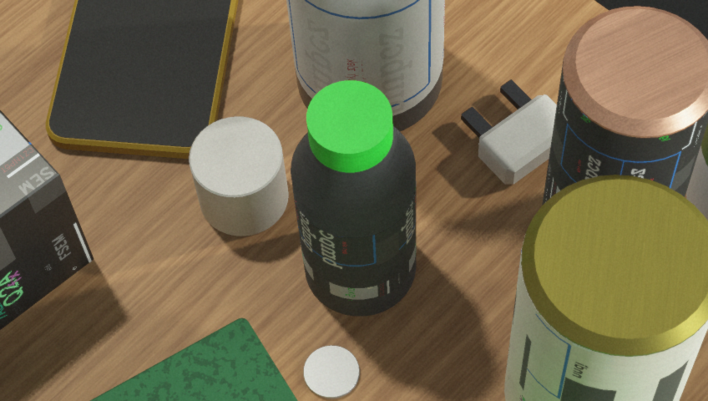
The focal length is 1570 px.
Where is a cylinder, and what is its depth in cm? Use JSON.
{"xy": [239, 175], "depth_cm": 62.9}
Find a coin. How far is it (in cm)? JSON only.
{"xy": [331, 372], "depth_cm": 62.3}
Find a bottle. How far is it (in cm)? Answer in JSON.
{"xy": [355, 200], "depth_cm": 55.9}
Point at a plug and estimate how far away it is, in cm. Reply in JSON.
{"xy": [515, 134], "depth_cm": 65.7}
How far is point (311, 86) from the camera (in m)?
0.660
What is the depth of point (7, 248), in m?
0.599
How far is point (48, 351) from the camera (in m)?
0.634
